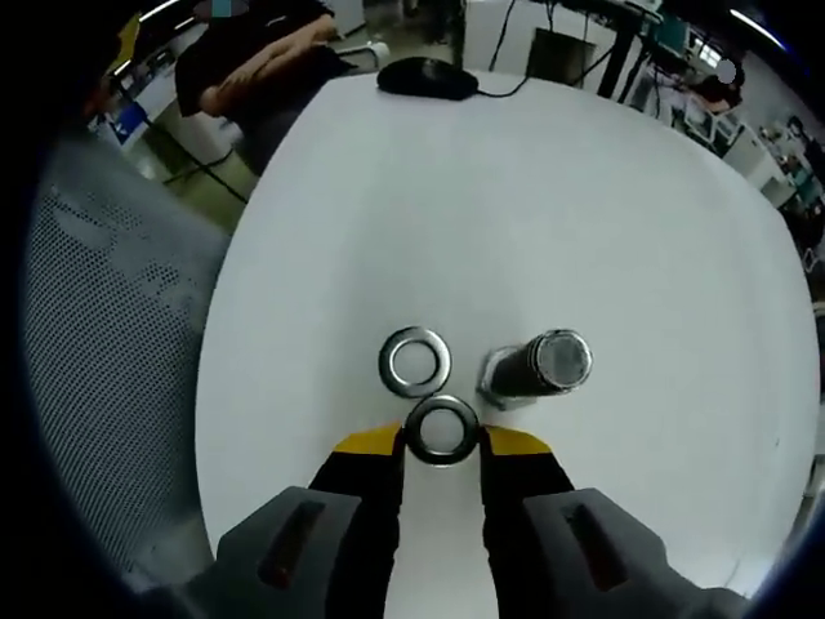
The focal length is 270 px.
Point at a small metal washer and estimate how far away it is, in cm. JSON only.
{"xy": [402, 387], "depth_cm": 13.2}
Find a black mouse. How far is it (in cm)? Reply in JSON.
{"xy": [433, 78], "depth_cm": 20.3}
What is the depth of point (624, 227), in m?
0.165
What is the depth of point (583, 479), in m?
0.112
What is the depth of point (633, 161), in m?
0.194
